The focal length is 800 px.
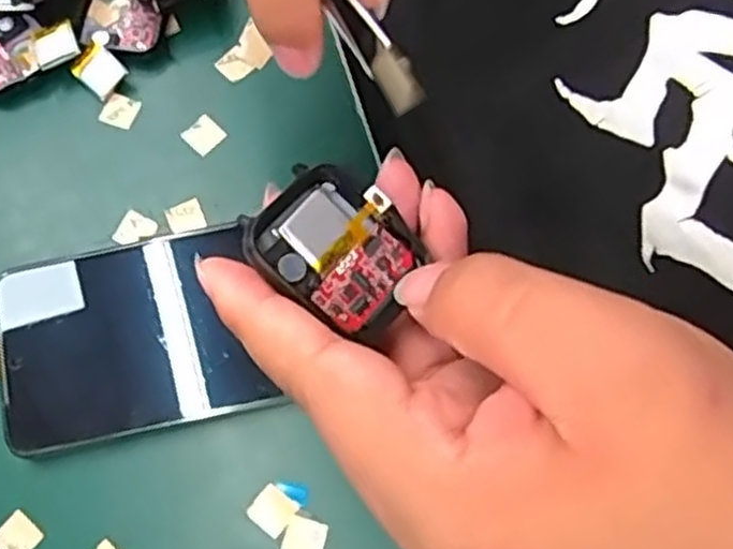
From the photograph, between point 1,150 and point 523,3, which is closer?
point 523,3

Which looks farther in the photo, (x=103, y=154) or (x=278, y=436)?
(x=103, y=154)

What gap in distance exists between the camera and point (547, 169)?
28.2cm

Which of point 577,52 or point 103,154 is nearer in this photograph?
point 577,52

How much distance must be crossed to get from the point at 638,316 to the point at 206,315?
0.199m

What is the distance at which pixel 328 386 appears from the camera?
17.8cm

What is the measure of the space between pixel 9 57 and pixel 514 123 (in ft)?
0.772

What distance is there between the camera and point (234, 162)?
0.359 metres

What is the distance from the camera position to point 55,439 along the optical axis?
31.1 cm

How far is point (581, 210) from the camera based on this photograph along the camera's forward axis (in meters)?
0.272

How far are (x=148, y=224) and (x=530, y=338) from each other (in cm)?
22.6

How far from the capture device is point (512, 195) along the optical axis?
0.983 feet

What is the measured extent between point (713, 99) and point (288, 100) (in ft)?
0.662

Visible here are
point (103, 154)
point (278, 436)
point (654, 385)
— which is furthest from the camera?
point (103, 154)

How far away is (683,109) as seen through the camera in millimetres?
224

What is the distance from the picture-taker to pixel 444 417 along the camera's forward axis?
0.174 m

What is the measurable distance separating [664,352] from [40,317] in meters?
0.253

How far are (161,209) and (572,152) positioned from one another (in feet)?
0.591

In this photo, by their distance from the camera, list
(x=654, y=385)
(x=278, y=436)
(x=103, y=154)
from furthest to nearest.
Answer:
(x=103, y=154), (x=278, y=436), (x=654, y=385)

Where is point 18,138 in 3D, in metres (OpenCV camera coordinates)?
(-0.161, -0.063, 0.363)

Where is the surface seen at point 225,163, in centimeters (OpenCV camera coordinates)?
(-6.4, -5.0, 35.9)

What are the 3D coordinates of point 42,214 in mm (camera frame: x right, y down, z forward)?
(-144, -26, 351)

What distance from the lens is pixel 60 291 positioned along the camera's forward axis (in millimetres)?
327
